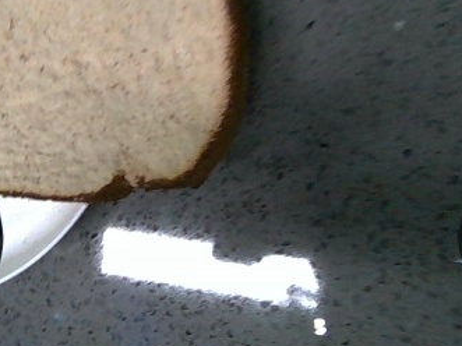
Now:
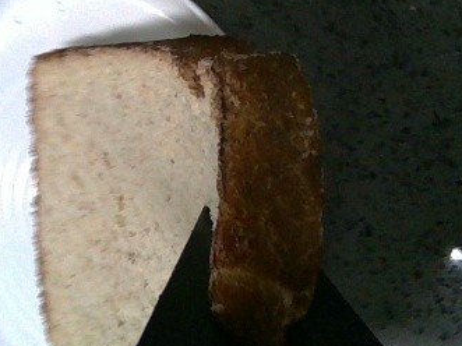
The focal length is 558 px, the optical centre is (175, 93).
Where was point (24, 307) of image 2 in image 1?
out of view
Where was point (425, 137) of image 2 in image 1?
out of view
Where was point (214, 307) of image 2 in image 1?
on the gripper
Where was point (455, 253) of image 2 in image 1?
hidden
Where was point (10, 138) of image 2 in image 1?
out of view
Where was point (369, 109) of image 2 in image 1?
out of view
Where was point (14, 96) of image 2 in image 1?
out of view
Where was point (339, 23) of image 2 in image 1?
out of view
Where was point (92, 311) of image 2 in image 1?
out of view
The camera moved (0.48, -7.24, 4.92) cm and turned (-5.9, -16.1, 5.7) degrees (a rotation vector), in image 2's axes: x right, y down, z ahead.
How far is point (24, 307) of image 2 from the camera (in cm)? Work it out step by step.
Same point in image 1: out of view, so can't triangulate
Estimated depth ≈ 21.5 cm
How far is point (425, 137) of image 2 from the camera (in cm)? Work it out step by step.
Same point in image 1: out of view, so can't triangulate
Estimated depth ≈ 13.5 cm
